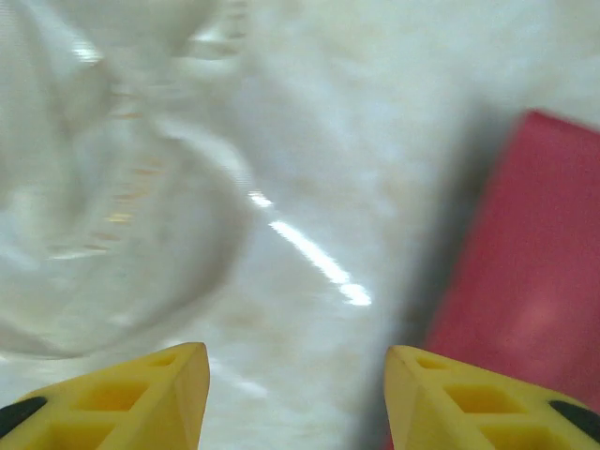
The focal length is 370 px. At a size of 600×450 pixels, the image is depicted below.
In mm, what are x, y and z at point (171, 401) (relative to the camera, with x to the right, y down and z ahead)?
(-23, 33, 69)

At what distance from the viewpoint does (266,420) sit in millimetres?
242

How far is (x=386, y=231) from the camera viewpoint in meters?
0.224

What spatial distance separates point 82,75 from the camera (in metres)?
0.155

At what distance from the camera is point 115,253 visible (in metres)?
0.181

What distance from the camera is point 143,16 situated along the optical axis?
154 millimetres

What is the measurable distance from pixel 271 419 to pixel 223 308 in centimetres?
9.2

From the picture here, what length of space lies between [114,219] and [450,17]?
202 millimetres

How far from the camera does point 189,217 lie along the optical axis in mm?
186

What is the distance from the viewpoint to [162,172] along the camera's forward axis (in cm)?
17.6

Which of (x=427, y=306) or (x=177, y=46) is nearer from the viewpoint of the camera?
(x=177, y=46)

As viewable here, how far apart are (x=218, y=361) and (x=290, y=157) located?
12.6 cm

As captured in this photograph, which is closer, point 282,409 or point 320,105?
point 320,105

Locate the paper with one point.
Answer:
[534, 281]

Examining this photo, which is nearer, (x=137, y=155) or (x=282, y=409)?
(x=137, y=155)

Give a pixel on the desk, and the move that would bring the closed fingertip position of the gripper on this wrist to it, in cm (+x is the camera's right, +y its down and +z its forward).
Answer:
(375, 141), offset (4.4, -8.2, 11.0)

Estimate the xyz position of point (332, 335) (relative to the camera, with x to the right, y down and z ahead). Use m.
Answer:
(0.025, 0.068, 0.236)

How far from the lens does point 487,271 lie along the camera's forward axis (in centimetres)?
21.3

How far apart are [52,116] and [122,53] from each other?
0.040 metres
